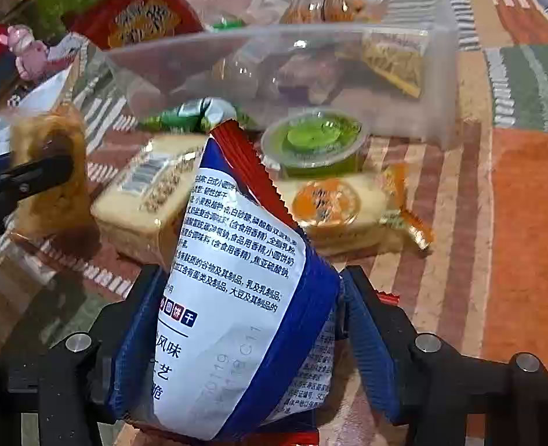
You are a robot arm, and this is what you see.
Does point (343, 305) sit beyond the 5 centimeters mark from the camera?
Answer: yes
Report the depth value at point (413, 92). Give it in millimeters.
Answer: Estimated at 178 millimeters.
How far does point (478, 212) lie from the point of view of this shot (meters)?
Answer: Close to 0.166 meters.
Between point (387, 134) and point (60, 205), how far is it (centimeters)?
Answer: About 20.4 centimeters apart.
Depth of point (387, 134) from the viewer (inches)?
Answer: It's 8.3 inches away.
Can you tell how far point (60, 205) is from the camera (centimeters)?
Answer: Close to 18.8 centimeters.
